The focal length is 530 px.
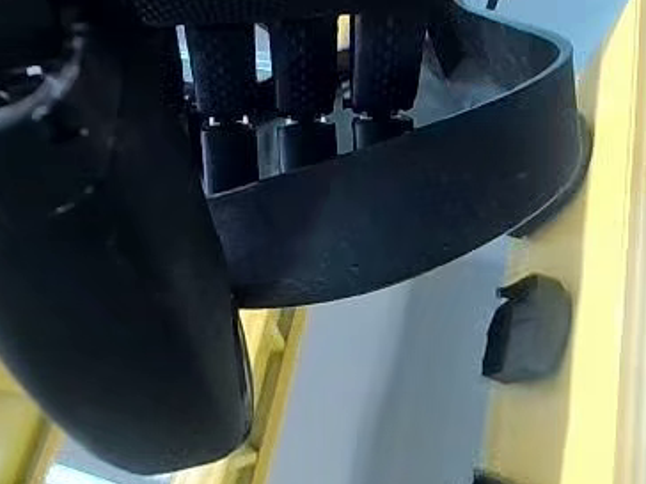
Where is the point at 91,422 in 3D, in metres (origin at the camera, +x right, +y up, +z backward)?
(-0.037, -0.029, -0.083)

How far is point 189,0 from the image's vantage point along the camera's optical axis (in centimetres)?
6.3

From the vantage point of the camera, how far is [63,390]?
7.6cm

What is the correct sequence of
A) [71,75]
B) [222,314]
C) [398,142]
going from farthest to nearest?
[398,142]
[222,314]
[71,75]

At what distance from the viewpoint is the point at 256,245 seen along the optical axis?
107 millimetres

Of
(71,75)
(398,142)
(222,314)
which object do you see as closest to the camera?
(71,75)

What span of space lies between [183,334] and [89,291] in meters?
0.016

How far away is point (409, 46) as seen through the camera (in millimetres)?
111

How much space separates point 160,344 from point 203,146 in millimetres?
63

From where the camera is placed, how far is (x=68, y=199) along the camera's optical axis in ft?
0.181

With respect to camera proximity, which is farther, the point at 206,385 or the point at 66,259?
the point at 206,385

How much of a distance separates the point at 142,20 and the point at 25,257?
1.28 inches

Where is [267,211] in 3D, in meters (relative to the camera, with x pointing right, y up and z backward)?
(-0.011, 0.006, -0.105)

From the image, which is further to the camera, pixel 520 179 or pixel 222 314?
pixel 520 179

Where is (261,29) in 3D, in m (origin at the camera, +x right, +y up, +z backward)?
(-0.016, 0.055, -0.133)

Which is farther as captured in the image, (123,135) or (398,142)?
(398,142)

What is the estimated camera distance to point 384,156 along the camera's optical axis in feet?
0.338

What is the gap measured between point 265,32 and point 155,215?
87 mm

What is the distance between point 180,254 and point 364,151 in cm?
4.7

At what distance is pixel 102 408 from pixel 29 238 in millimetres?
35

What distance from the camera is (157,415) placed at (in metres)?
0.085

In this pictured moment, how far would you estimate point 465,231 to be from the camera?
0.106 m

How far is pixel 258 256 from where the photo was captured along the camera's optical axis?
108mm
